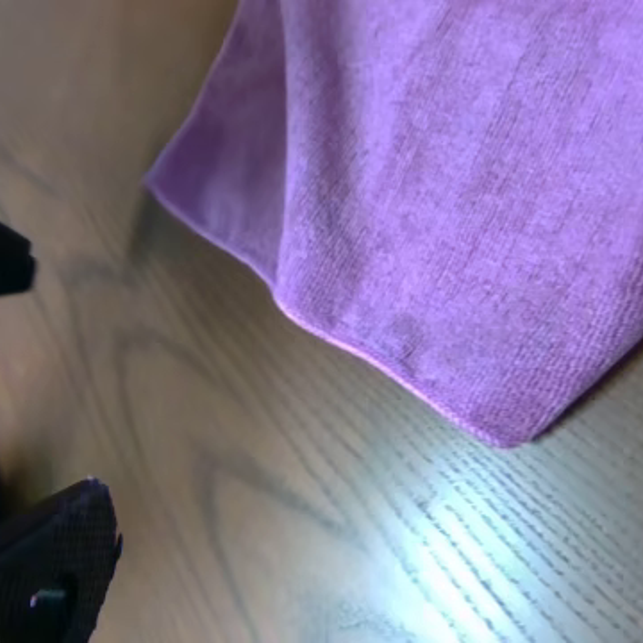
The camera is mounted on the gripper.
Input: In this picture, the purple cloth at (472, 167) is left of the gripper or right?
Output: Right
Input: Would the hand remain short of the purple cloth following a 9 cm forward move along its axis?
Output: Yes
